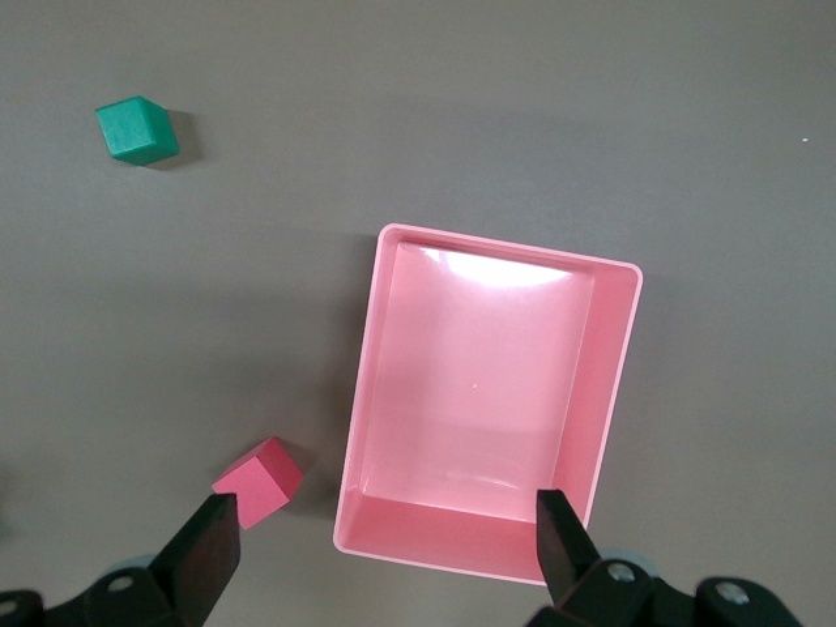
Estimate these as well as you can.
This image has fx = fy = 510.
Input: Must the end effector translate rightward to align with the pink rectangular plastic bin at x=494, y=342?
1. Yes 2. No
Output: 1.
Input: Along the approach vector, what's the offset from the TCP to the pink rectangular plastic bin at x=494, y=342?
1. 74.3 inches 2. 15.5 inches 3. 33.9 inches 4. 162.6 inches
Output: 2.
